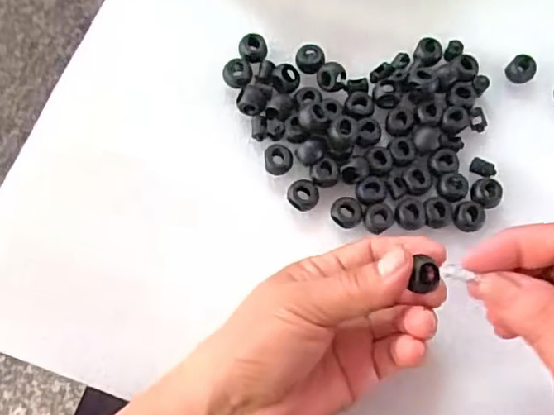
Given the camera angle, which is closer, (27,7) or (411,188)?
(411,188)

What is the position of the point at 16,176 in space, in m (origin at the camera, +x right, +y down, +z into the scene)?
(-0.143, -0.017, 0.308)

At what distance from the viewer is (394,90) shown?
0.34m

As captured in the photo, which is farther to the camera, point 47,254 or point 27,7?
point 27,7

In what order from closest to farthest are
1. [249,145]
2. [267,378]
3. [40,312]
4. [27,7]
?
[267,378], [40,312], [249,145], [27,7]

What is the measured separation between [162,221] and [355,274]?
12.7cm

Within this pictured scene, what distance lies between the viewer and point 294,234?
0.33 metres

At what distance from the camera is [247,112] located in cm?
33.7

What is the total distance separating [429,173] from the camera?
1.074 ft

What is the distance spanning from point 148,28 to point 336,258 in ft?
0.61

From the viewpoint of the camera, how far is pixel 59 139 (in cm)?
31.8

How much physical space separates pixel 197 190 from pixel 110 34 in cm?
11.0

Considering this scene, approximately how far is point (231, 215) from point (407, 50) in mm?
152

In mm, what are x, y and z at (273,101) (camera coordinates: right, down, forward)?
(-2, -64, 338)

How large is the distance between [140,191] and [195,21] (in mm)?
116

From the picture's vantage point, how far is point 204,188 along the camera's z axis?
1.093 ft

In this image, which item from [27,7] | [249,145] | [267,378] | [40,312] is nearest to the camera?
[267,378]

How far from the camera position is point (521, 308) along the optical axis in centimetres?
22.1

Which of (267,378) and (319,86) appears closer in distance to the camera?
(267,378)

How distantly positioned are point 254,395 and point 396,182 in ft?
0.49

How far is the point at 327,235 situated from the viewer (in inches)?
12.83

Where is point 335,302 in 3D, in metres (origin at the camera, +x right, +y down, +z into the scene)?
(0.026, 0.043, 0.253)

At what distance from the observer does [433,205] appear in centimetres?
32.0
